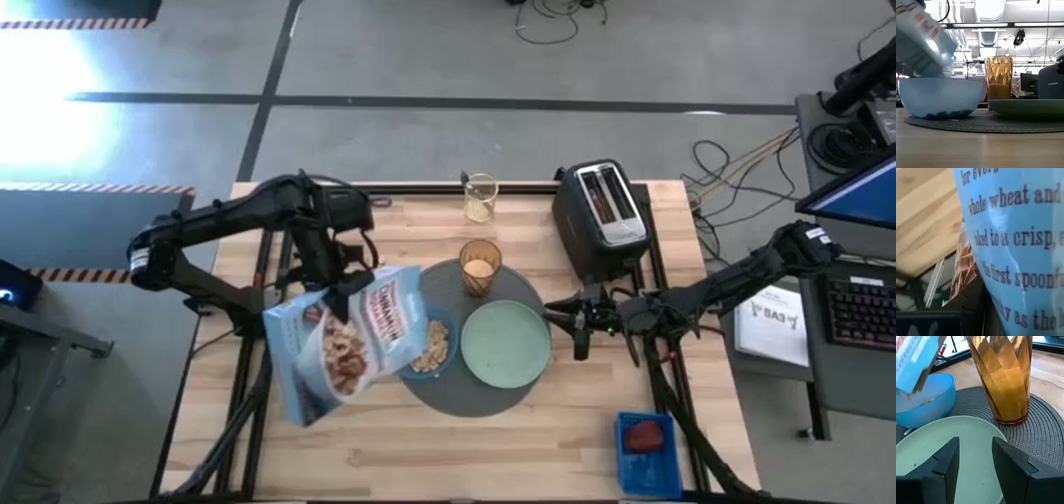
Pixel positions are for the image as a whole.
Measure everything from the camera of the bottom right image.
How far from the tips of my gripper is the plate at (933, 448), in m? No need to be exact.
0.17 metres from the fingertips.
